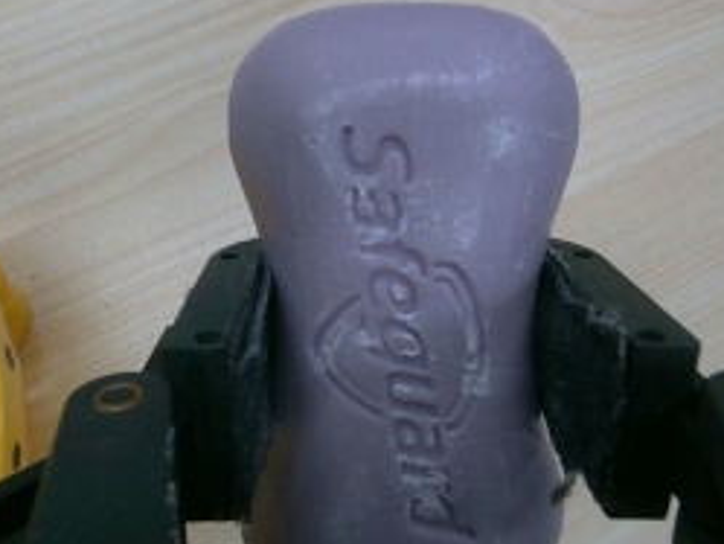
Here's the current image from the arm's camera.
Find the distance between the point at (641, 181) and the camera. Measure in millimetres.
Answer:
224 millimetres
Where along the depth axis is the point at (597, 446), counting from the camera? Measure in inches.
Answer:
2.9 inches
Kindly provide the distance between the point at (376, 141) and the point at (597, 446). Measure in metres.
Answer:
0.044 metres
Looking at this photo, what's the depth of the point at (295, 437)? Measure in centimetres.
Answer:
8.2 centimetres
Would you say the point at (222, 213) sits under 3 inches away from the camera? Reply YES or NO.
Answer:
NO
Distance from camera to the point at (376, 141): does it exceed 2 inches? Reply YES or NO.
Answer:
YES
